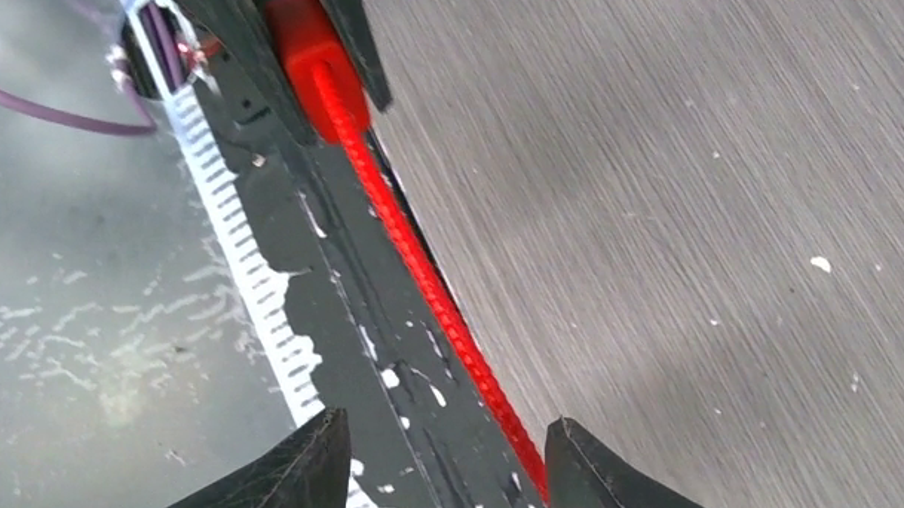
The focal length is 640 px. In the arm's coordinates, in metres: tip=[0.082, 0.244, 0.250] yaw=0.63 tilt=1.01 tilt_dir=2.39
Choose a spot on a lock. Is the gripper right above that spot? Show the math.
Lock: pixel (308, 51)
Spot straight below the gripper: (570, 414)
Error right in the picture ≈ -0.041 m
Error up in the picture ≈ 0.099 m
Picture right, in the arm's axes = (cos(yaw), sin(yaw)) = (cos(0.63), sin(0.63)) = (0.808, 0.589)
Picture up, in the arm's axes = (-sin(yaw), cos(yaw)) = (-0.589, 0.808)
Move = error right × picture right + error up × picture up = -0.041 × (0.808, 0.589) + 0.099 × (-0.589, 0.808) = (-0.091, 0.056) m
New position = tip + move = (0.082, 0.244) + (-0.091, 0.056) = (-0.009, 0.300) m
Length of the move = √((-0.091)² + 0.056²) = 0.107 m
Lined up (within 0.02 m)? 0.107 ≥ 0.02, so no
